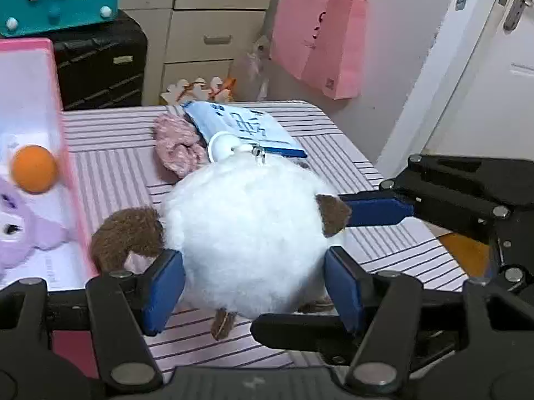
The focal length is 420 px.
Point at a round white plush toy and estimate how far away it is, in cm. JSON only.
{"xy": [246, 236], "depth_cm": 14.9}
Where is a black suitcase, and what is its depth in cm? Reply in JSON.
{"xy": [102, 60], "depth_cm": 92.0}
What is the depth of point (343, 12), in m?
0.95
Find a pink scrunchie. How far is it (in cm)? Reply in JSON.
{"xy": [177, 148], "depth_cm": 38.4}
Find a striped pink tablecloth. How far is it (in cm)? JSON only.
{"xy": [112, 148], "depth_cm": 41.6}
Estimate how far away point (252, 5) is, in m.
1.30
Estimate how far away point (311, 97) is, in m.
1.20
